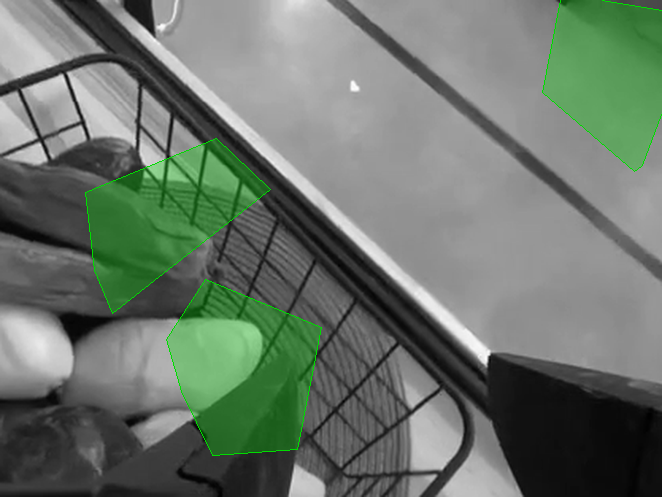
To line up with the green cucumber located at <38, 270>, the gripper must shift left.
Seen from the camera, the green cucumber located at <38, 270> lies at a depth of 25.2cm.
